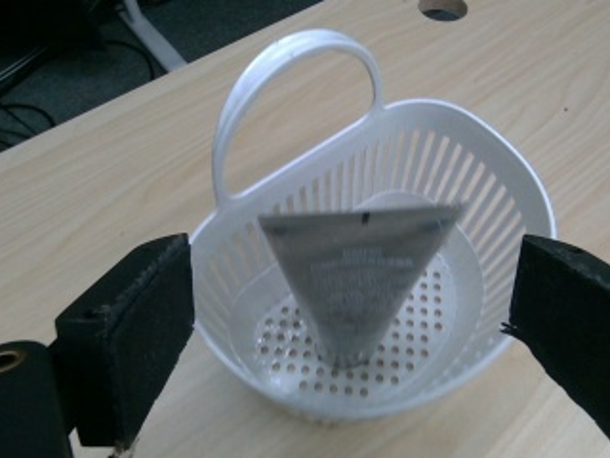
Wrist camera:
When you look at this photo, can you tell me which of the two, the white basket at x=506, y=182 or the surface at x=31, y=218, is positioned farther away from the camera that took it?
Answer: the surface at x=31, y=218
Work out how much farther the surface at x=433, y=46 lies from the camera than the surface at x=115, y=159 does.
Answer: 5.4 centimetres
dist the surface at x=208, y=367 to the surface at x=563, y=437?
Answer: 20.2 centimetres
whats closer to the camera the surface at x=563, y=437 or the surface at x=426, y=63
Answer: the surface at x=563, y=437
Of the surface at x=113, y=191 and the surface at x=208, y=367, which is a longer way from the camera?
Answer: the surface at x=113, y=191
